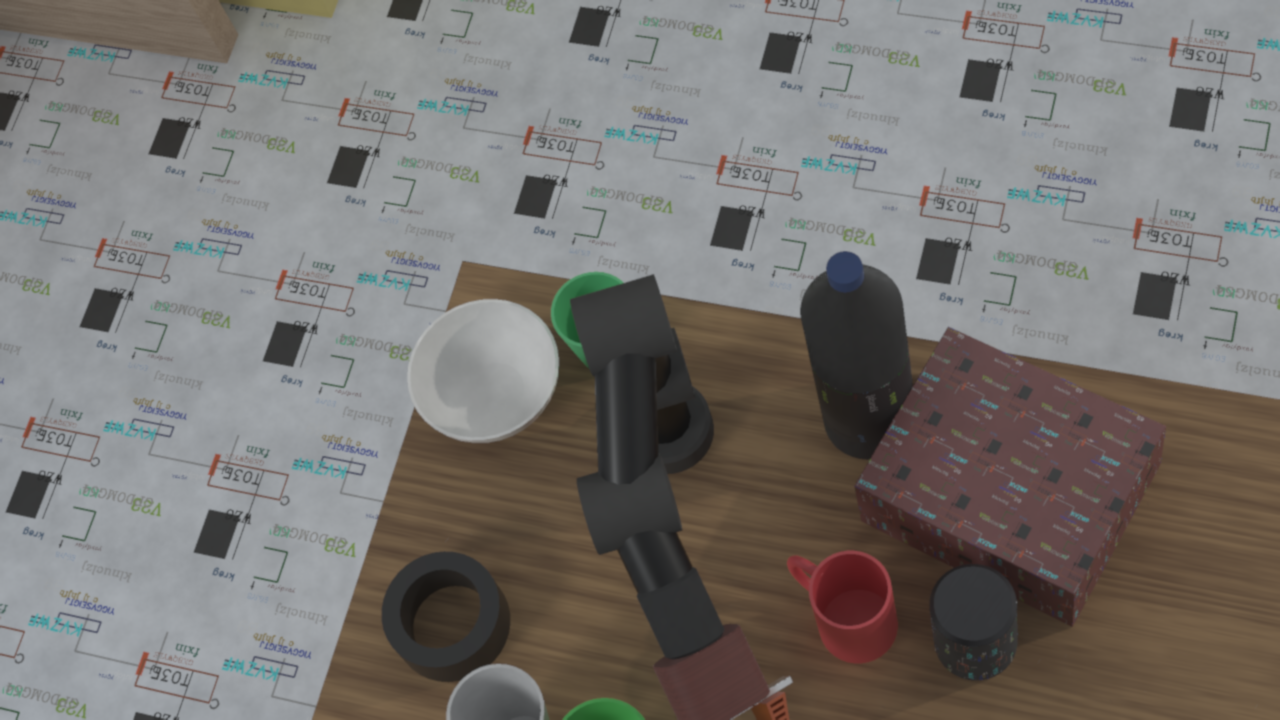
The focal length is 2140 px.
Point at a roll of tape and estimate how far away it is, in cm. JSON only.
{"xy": [419, 589], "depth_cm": 200.8}
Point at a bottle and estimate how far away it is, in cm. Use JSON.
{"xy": [856, 351], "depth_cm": 180.6}
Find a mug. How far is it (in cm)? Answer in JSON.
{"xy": [850, 602], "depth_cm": 195.7}
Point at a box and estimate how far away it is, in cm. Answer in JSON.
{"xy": [1010, 473], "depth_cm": 189.1}
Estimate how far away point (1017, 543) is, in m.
1.863
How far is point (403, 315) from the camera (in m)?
2.939
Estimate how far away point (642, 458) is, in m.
1.758
